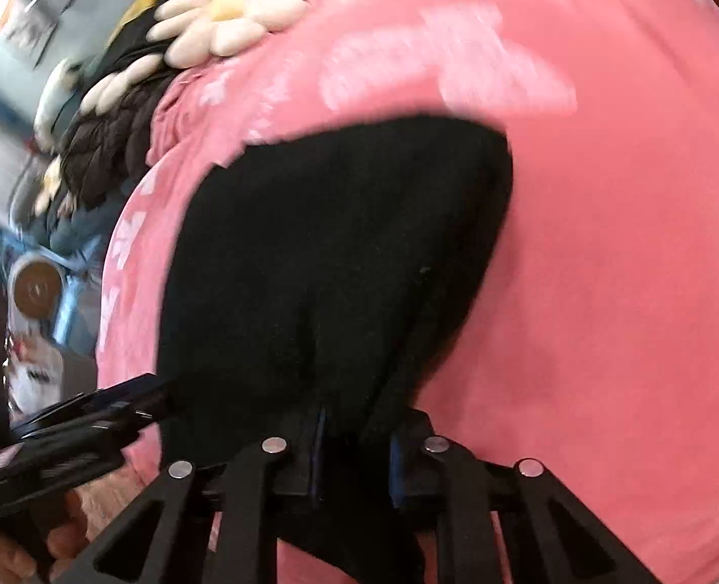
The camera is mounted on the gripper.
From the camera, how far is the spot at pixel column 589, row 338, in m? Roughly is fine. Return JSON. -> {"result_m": 0.12}
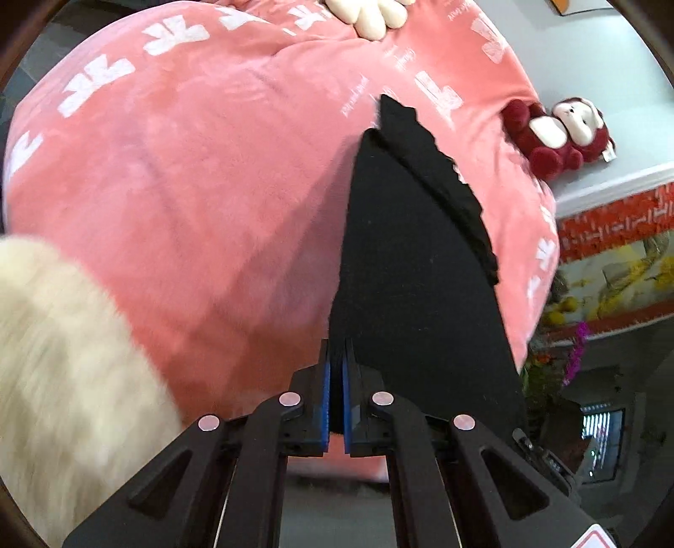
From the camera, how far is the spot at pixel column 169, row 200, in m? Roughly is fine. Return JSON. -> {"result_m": 0.19}
